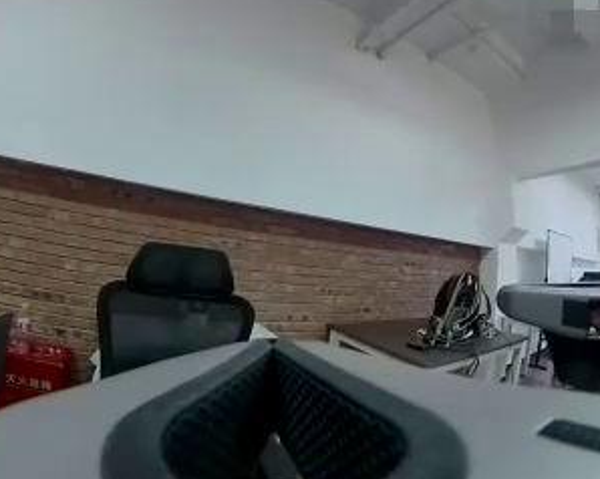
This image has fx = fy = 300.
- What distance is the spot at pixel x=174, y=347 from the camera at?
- 3.0 feet
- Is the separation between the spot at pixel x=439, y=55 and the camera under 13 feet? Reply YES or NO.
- YES
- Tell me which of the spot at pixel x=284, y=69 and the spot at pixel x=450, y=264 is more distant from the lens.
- the spot at pixel x=450, y=264
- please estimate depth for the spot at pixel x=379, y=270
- 7.2 feet
